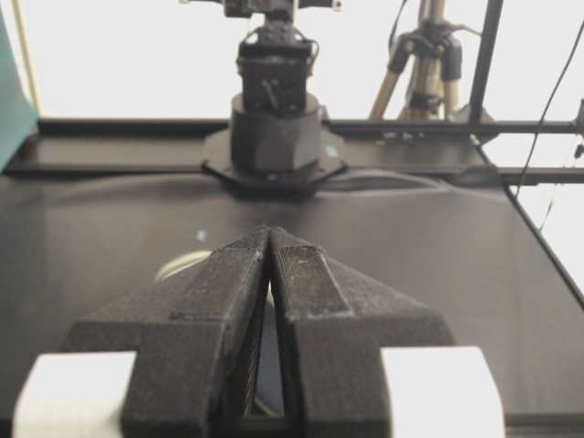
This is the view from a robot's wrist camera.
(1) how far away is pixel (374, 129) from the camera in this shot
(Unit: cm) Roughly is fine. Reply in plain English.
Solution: Roughly 92 centimeters.
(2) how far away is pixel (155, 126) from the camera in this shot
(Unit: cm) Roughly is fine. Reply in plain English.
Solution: Roughly 92 centimeters.
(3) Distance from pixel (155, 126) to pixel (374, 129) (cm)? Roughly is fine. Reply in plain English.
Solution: Looks like 35 centimeters.
